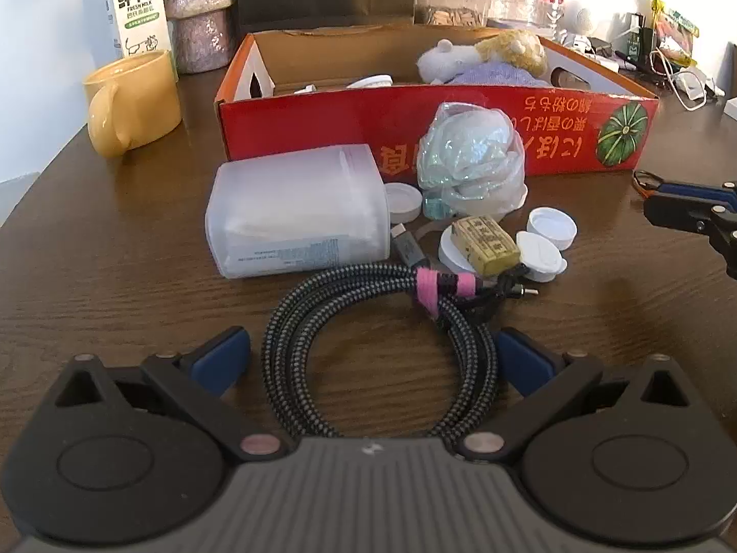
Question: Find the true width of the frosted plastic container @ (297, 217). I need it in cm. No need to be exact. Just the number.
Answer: 8

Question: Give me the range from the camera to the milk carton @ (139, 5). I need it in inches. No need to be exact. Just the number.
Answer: 14

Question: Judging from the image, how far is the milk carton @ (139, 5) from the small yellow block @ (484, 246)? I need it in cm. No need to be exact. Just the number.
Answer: 51

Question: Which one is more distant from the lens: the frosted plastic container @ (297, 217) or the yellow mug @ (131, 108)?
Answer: yellow mug

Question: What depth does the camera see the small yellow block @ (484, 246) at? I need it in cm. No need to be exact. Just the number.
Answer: 17

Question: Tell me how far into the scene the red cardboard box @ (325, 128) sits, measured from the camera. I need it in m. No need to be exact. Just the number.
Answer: 0.20

